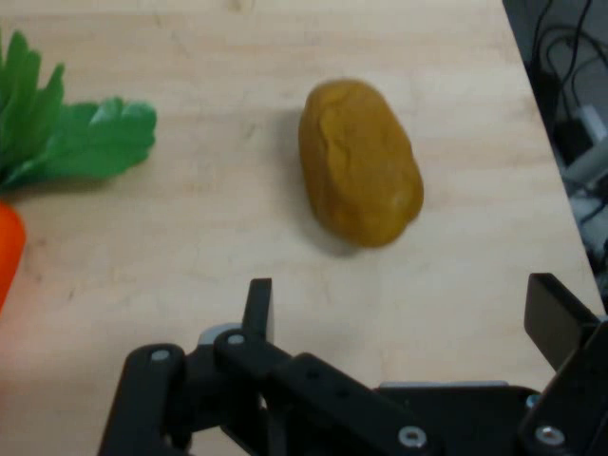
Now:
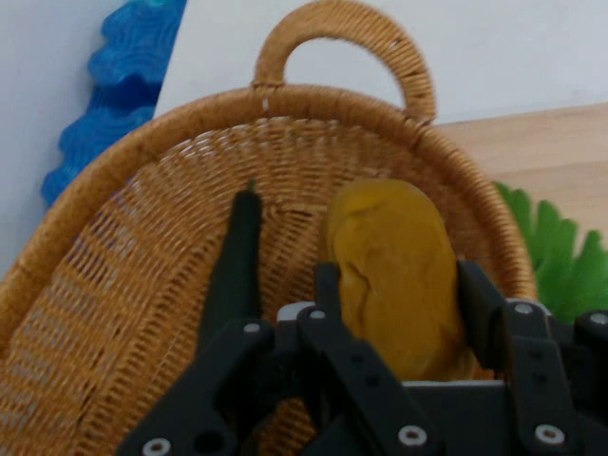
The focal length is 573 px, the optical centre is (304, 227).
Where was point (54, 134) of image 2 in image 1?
out of view
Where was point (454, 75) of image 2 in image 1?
out of view
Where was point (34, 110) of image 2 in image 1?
out of view
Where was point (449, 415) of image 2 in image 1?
on the gripper
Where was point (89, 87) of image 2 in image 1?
out of view
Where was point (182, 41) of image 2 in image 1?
out of view
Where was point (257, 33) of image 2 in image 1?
out of view
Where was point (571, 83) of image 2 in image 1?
out of view
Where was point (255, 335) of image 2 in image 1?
on the gripper
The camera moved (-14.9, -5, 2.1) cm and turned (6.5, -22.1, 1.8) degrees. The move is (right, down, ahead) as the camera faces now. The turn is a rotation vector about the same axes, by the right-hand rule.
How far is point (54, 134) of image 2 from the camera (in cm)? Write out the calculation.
In image 1: out of view, so can't triangulate
Depth by eye ≈ 72.9 cm
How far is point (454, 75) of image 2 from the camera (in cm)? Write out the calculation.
In image 1: out of view, so can't triangulate
Depth by eye ≈ 42.1 cm
